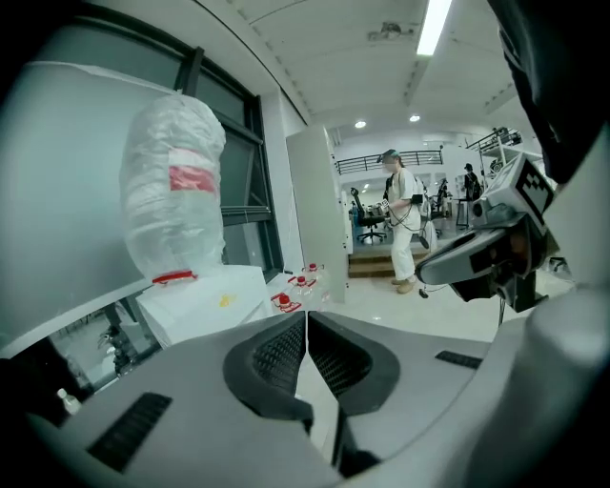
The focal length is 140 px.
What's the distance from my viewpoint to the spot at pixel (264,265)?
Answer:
179.4 cm
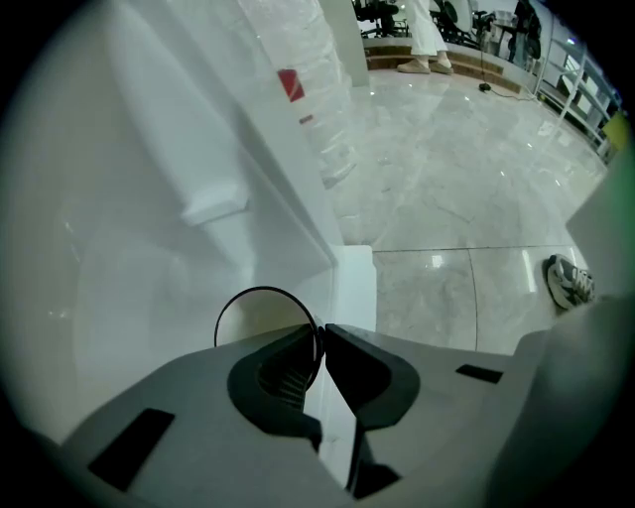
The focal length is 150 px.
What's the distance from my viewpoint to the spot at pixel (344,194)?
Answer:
32.5 cm
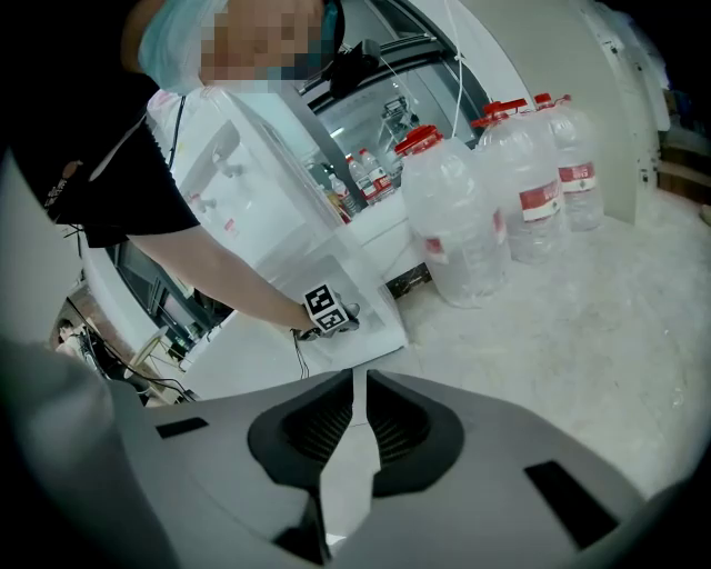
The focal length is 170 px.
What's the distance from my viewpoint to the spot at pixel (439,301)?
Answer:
57.6 cm
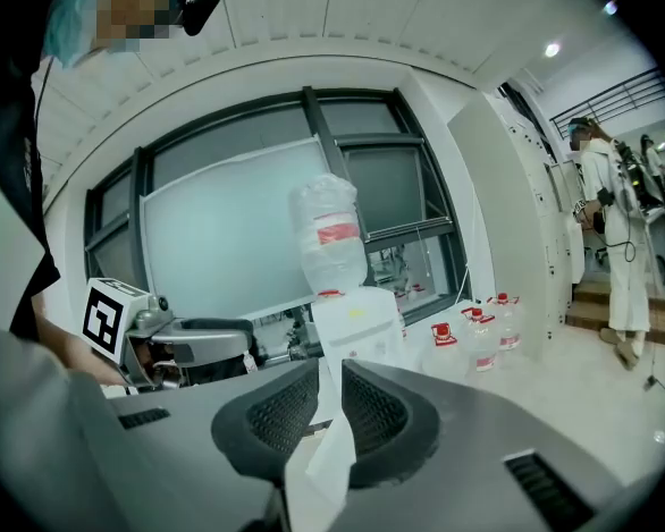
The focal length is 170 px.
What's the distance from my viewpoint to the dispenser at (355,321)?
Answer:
59.4 cm
